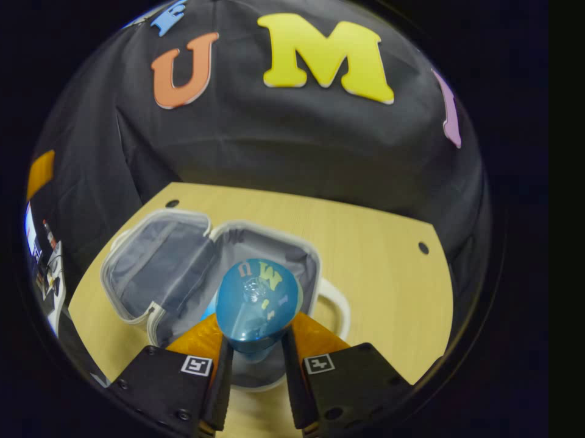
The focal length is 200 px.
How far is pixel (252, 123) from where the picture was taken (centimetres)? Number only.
52.8
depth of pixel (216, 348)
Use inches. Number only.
2.8
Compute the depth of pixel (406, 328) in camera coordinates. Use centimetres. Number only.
27.9
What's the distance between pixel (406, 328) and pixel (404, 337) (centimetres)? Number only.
2.3
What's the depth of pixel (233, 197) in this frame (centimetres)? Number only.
62.2
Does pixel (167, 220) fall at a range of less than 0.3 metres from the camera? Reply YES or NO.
NO
